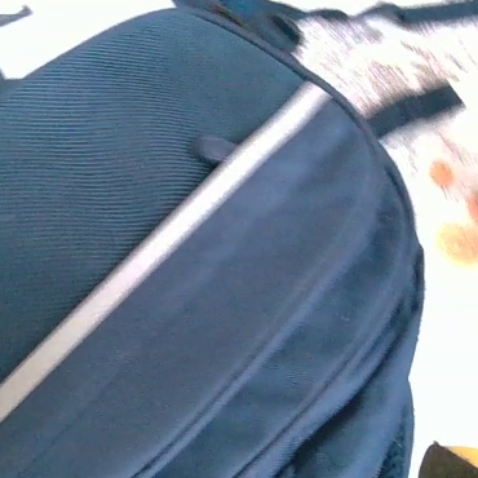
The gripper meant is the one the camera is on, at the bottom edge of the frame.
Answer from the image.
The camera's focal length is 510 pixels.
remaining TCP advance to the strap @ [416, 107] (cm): 32.0
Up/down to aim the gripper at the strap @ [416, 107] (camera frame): up
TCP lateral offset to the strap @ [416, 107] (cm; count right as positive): 17.5
